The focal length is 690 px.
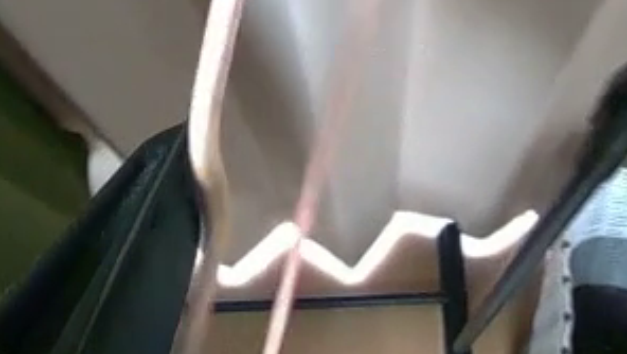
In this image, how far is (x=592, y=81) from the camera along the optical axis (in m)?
0.652

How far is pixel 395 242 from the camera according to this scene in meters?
1.064

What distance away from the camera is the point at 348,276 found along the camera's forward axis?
41.45 inches

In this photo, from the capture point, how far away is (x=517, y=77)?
2.170 ft

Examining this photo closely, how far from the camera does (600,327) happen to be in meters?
0.888

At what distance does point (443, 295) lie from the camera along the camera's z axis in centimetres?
101.5

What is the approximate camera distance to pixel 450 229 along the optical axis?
1.041 metres

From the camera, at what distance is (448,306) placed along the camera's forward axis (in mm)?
1009

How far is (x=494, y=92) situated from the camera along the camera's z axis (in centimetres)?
69.3
